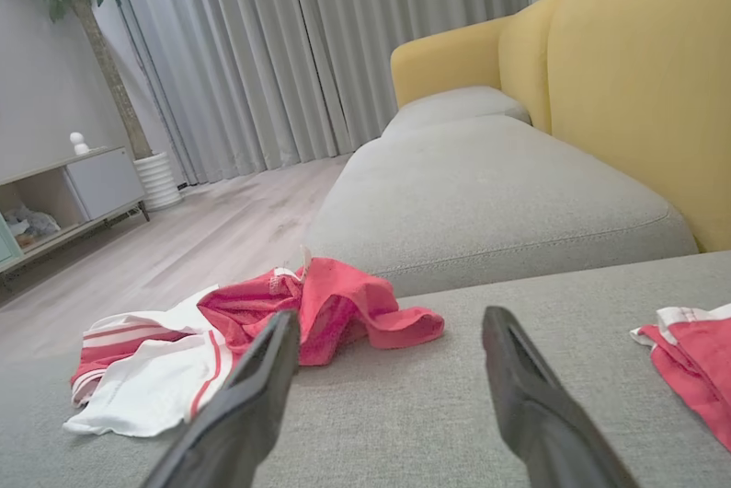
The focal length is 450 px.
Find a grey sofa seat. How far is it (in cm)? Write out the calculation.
Location: (468, 203)
Opposite edges: (312, 225), (631, 178)
Size in the image = sqrt((631 - 312)^2 + (225 - 178)^2) = 322 px
Physical size: about 49.9 cm
Distance = focal length * physical size / size in the image = 450 * 49.9 / 322 = 69.7 cm
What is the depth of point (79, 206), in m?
2.422
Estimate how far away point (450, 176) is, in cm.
79.4
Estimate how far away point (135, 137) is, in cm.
306.0
